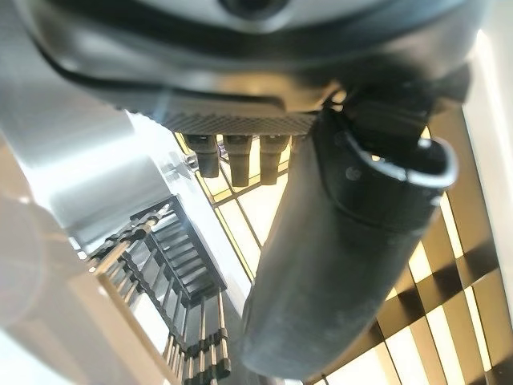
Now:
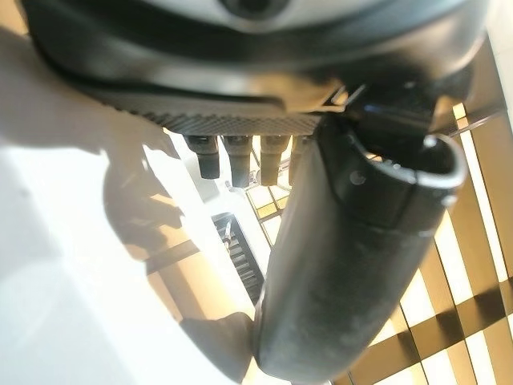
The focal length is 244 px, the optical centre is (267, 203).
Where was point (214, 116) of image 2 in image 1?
on the gripper
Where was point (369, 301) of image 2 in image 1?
on the gripper
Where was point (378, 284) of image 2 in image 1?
on the gripper
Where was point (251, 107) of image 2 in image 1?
on the gripper
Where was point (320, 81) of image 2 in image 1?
on the gripper
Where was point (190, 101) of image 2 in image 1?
on the gripper
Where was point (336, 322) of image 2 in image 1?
on the gripper
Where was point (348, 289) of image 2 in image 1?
on the gripper
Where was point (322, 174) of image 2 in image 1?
on the gripper
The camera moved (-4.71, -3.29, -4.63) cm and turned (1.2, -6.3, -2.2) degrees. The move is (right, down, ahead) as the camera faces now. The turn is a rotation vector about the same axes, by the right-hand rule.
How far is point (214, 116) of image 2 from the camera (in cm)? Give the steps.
Same point in image 1: it moves with the camera, so can't triangulate
Estimated depth ≈ 7.1 cm
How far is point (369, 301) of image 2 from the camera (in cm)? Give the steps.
Same point in image 1: it moves with the camera, so can't triangulate
Estimated depth ≈ 6.3 cm
